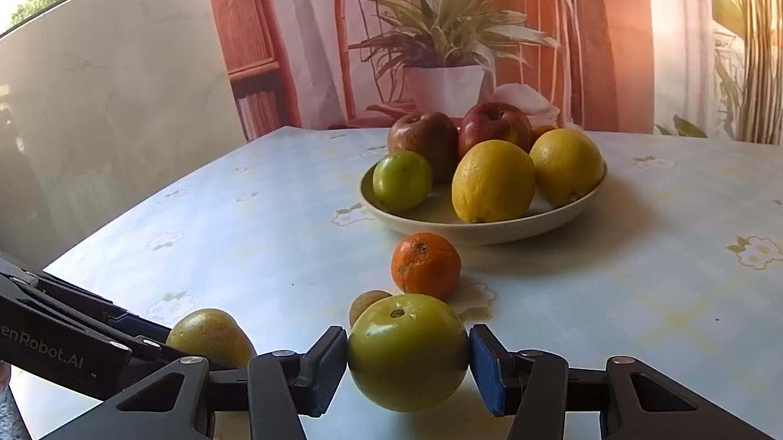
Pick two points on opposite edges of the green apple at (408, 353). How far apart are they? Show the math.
Real span ≈ 4.0 cm
Endpoints: (408, 293), (408, 413)
Span in pixels = 413 - 293 = 120 px
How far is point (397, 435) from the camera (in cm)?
15.8
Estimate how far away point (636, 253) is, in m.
0.235
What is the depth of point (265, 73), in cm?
78.6
